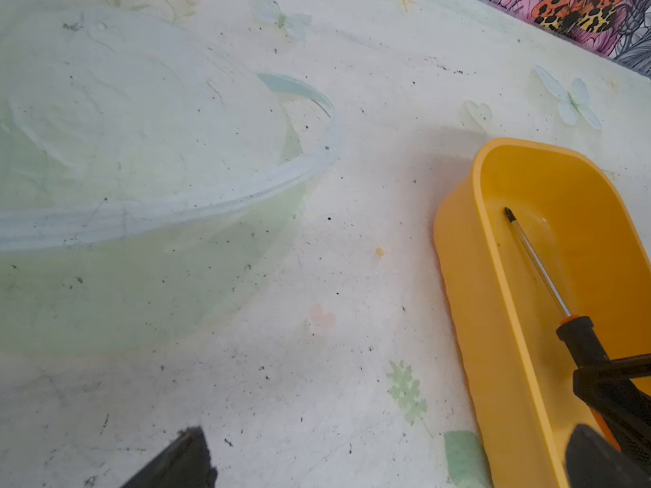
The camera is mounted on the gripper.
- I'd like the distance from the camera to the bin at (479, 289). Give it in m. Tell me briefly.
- It's about 0.199 metres away.
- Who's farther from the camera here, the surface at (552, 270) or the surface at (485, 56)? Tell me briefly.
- The surface at (485, 56), I'd say.
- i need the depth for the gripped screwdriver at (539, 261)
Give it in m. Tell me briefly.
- Around 0.275 metres.
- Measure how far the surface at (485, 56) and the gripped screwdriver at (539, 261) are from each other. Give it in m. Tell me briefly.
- 0.220 metres or so.
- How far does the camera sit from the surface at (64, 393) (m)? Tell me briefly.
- Roughly 0.169 metres.
